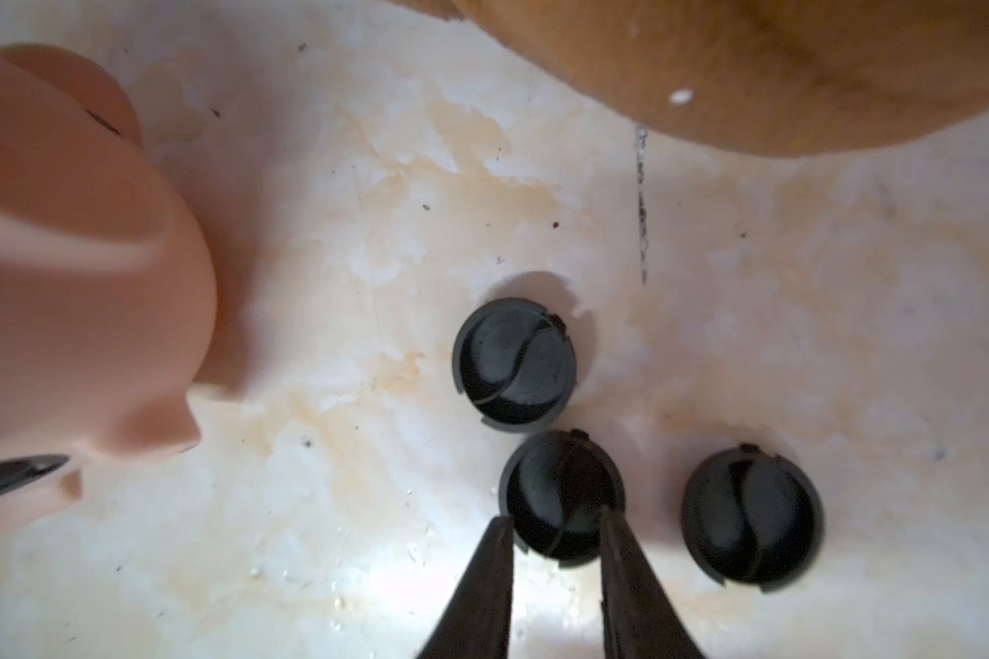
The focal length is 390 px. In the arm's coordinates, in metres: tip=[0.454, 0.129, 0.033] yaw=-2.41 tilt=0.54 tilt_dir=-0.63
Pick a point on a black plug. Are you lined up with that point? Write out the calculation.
Black plug: pixel (560, 498)
Where the gripper would land: (561, 517)
Offset right in the picture ≈ 0.000 m
Offset up in the picture ≈ 0.005 m
Picture right, in the arm's axes = (cos(yaw), sin(yaw)) = (cos(-2.41), sin(-2.41)) = (-0.744, -0.668)
Picture up, in the arm's axes = (-sin(yaw), cos(yaw)) = (0.668, -0.744)
Move = offset right × picture right + offset up × picture up = 0.000 × (-0.744, -0.668) + 0.005 × (0.668, -0.744) = (0.003, -0.004) m
Target = tip + move = (0.454, 0.129) + (0.003, -0.004) = (0.457, 0.125) m
Distance to move = √(0.003² + (-0.004)²) = 0.005 m
Lined up (within 0.02 m)? 0.005 < 0.02, so yes
